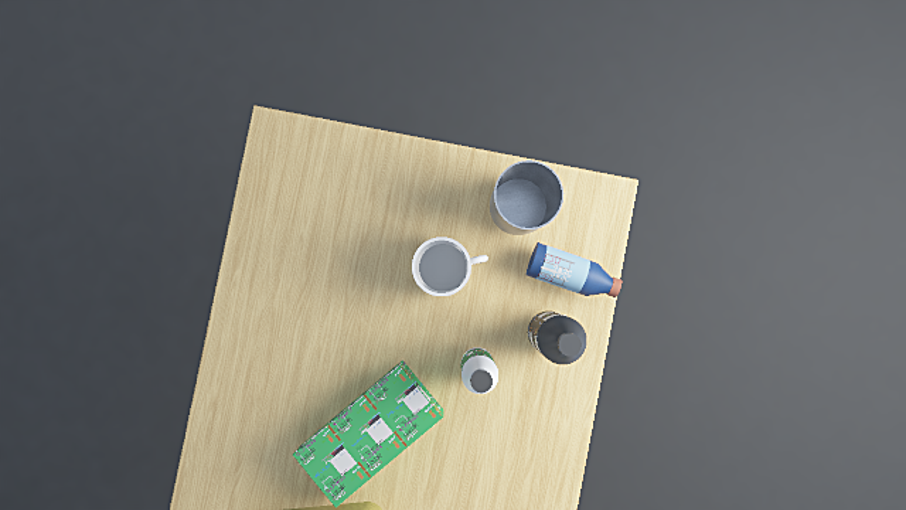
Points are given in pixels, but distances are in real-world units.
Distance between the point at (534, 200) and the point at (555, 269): 12.6 centimetres
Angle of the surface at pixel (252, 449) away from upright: 90°
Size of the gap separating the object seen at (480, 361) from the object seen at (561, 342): 6.5 centimetres
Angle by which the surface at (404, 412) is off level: 0°
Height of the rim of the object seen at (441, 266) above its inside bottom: 8.7 centimetres
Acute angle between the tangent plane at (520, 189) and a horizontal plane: 0°
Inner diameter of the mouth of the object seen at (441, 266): 7.8 centimetres
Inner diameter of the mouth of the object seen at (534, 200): 9.2 centimetres
